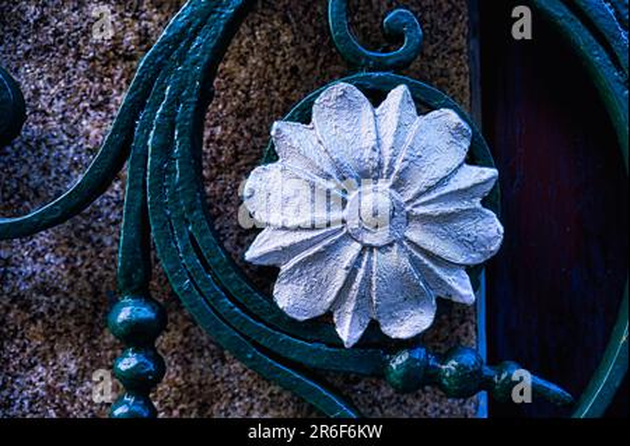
The width across the white stone rosette works out to 0.102m.
From the image, the width of the metal bead seen at (136, 320) is estimated at 0.023m.
The real width of the flower petal seen at (291, 197) is roughly 0.023m.
The camera's distance to the metal bead seen at (136, 320) comes out to 0.450m.
